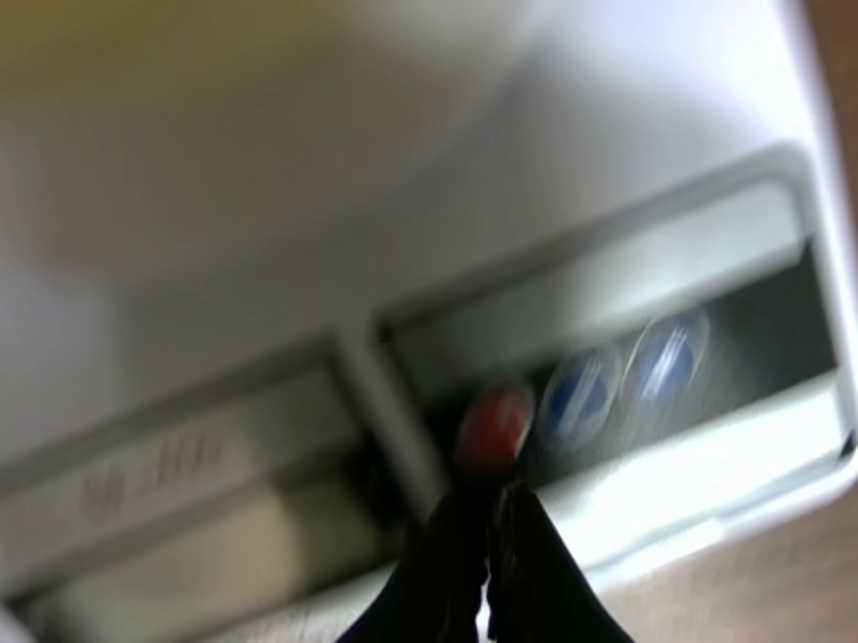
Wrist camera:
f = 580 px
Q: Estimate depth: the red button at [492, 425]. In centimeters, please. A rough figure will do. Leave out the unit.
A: 9
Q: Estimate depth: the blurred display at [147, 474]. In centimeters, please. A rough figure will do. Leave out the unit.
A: 9
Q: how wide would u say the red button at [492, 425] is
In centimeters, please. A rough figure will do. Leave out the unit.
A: 1
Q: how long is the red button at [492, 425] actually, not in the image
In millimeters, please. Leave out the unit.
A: 17
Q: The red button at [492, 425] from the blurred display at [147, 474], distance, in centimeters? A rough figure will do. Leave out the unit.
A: 5
